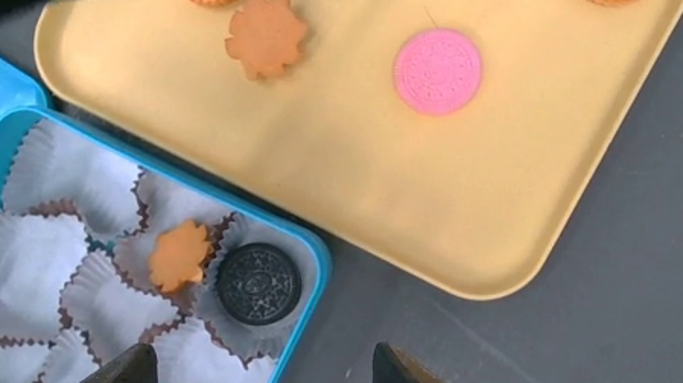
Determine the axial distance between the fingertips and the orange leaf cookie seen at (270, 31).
About 225 millimetres

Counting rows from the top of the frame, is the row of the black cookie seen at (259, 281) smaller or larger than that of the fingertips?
Smaller

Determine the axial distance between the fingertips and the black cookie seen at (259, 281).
About 129 millimetres

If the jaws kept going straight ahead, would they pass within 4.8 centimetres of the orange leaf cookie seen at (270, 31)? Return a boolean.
True

